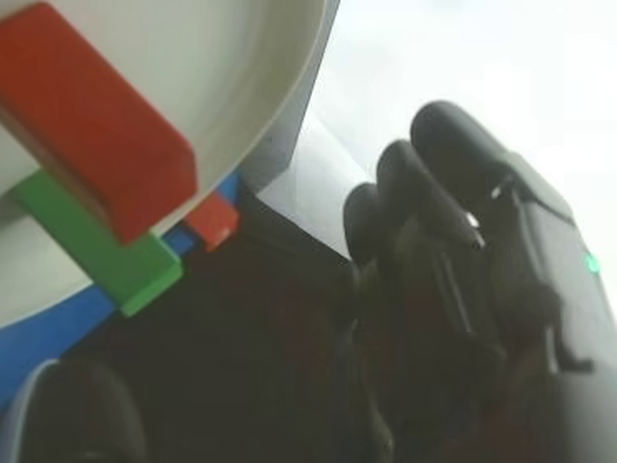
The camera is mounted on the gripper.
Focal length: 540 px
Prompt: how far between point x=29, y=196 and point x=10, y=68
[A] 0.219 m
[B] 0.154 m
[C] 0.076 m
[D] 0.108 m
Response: [C]

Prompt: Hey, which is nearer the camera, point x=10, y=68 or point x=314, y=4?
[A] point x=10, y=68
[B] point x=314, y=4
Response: [A]

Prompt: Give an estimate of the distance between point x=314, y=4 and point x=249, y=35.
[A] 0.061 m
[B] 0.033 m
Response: [B]

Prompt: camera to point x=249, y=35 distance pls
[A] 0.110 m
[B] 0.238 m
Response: [B]

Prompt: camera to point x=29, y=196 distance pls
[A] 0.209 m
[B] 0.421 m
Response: [A]

